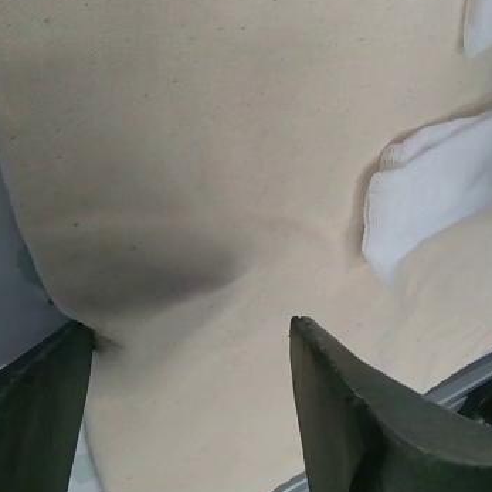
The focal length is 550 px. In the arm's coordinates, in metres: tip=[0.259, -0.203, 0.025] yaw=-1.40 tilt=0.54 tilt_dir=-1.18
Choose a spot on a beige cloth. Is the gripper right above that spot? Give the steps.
Beige cloth: pixel (202, 61)
Spot straight below the gripper: (168, 292)
Offset right in the image: about 0.011 m
Offset up in the image: about 0.066 m
Image right, in the arm's axes = (cos(yaw), sin(yaw)) = (cos(-1.40), sin(-1.40)) = (0.170, -0.985)
Image up, in the arm's axes = (-sin(yaw), cos(yaw)) = (0.985, 0.170)
Move = offset right * image right + offset up * image up = 0.011 * (0.170, -0.985) + 0.066 * (0.985, 0.170) = (0.067, 0.000) m
Goal = tip + move = (0.259, -0.203) + (0.067, 0.000) = (0.326, -0.203) m
Length of the move = sqrt(0.067^2 + 0.000^2) = 0.067 m
Lined up (within 0.02 m)? 0.067 >= 0.02, so no
